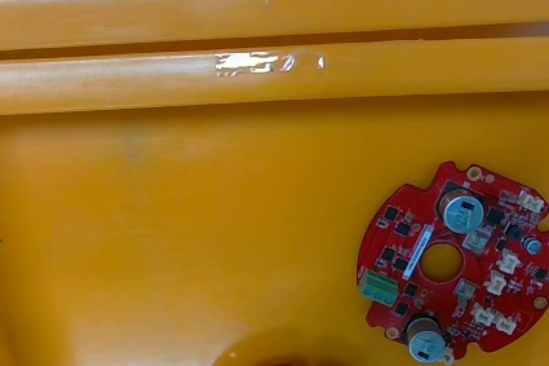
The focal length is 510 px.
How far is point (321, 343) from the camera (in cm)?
25.5
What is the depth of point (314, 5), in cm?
14.0
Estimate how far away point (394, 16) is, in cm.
14.2
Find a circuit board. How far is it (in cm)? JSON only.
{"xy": [507, 276], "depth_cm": 22.9}
